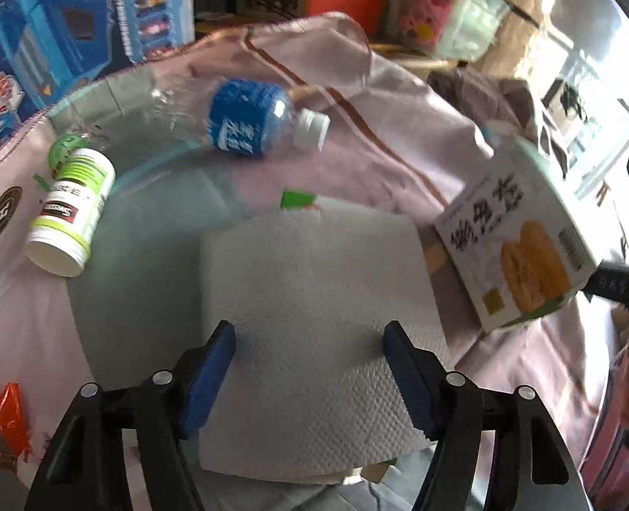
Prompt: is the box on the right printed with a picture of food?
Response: Yes, it is.

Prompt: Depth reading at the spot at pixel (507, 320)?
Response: The camera is 14.1 cm from the spot at pixel (507, 320).

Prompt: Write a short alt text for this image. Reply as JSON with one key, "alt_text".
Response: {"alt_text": "Two black gripper fingers over a paper towel on a cloth-covered surface, with a plastic bottle, a green-and-white container and a box nearby"}

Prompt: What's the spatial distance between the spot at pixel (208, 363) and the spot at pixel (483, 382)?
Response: Somewhere around 17.6 cm.

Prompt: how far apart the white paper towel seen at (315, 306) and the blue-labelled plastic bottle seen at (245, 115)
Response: Looks like 14.2 cm.

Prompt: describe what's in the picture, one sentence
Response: A black two-fingered gripper reaches over a white paper towel on a pinkish and grey-green cloth, with a blue-labelled plastic bottle, a green-and-white container and a white box with Chinese characters around it.

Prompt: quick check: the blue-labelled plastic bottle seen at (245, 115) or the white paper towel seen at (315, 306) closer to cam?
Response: I'd say the white paper towel.

